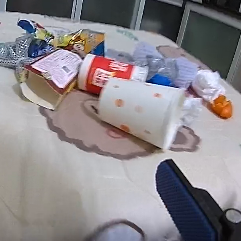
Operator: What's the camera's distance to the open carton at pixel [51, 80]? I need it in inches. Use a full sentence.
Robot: The open carton at pixel [51, 80] is at a depth of 11.0 inches.
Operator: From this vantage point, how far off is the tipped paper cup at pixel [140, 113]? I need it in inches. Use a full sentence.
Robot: The range from the camera to the tipped paper cup at pixel [140, 113] is 9.7 inches.
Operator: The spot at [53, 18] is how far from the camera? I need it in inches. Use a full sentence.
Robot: Measured from the camera, the spot at [53, 18] is 28.7 inches away.
